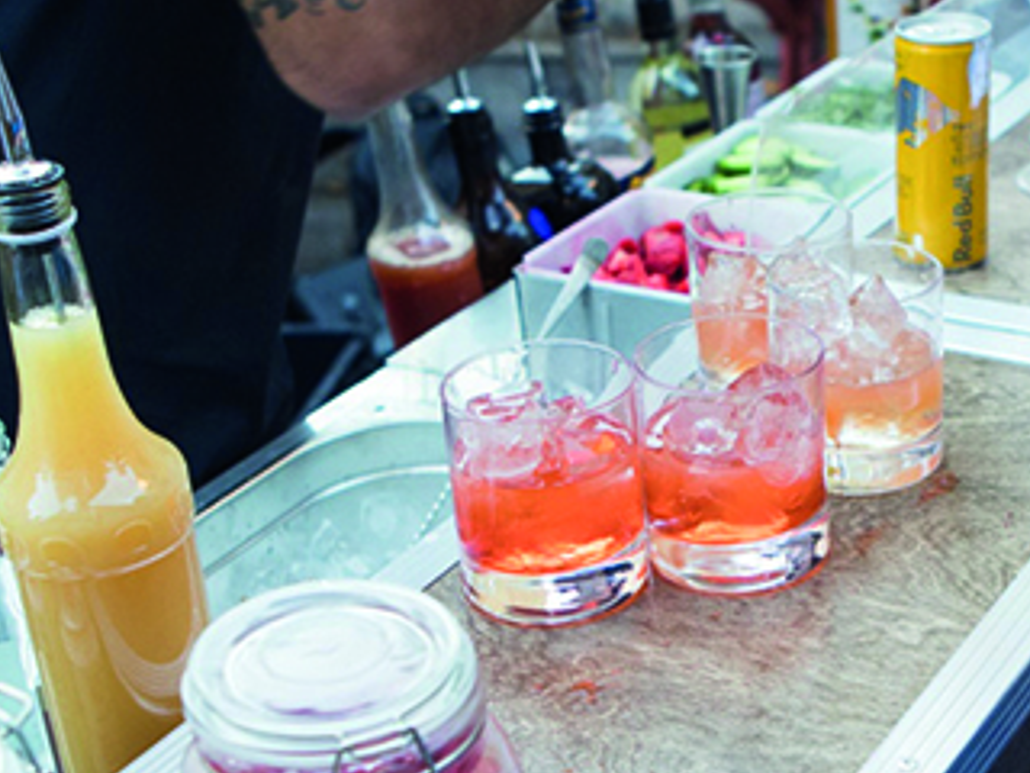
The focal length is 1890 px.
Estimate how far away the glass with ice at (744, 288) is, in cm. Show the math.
Endpoints: (728, 197), (728, 381)
Actual size ~ 13.5 cm
Size in the image = 381 - 197 = 184 px
Distance from the camera = focal length * actual size / size in the image = 1890 * 13.5 / 184 = 138.7 cm
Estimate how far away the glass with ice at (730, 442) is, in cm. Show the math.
Endpoints: (692, 322), (694, 592)
Actual size ~ 18.0 cm
Size in the image = sqrt((694 - 692)**2 + (592 - 322)**2) = 270 px
Distance from the camera = focal length * actual size / size in the image = 1890 * 18.0 / 270 = 126.0 cm
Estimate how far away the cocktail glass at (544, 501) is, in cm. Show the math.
Endpoints: (544, 342), (544, 627)
Actual size ~ 18.7 cm
Size in the image = 627 - 342 = 285 px
Distance from the camera = focal length * actual size / size in the image = 1890 * 18.7 / 285 = 124.0 cm
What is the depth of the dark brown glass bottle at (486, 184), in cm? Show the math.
Endpoints: (453, 76), (511, 271)
Actual size ~ 22.3 cm
Size in the image = sqrt((511 - 453)**2 + (271 - 76)**2) = 203 px
Distance from the camera = focal length * actual size / size in the image = 1890 * 22.3 / 203 = 207.6 cm
